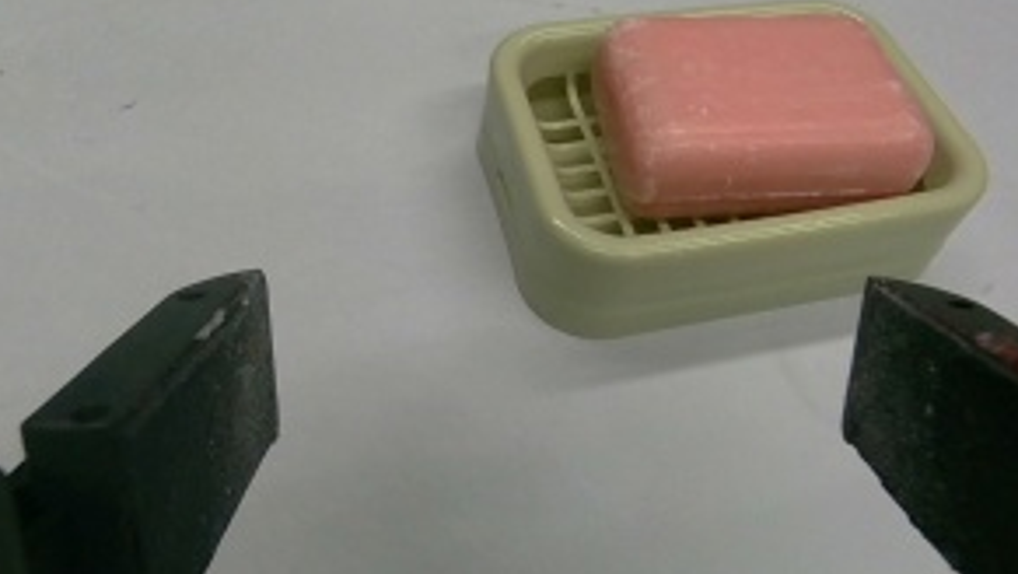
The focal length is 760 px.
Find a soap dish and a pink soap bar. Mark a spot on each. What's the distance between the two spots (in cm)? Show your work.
Soap dish: at (624, 274), depth ~ 17.7 cm
Pink soap bar: at (760, 113), depth ~ 18.2 cm
Offset across the image ~ 5.1 cm
Depth offset = 18.2 - 17.7 = 0.5 cm
Straight-line distance = sqrt(offset across the image**2 + depth offset**2) = sqrt(5.1**2 + 0.5**2) = 5.1 cm
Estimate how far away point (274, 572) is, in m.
0.160
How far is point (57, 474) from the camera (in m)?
0.064
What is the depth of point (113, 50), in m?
0.243
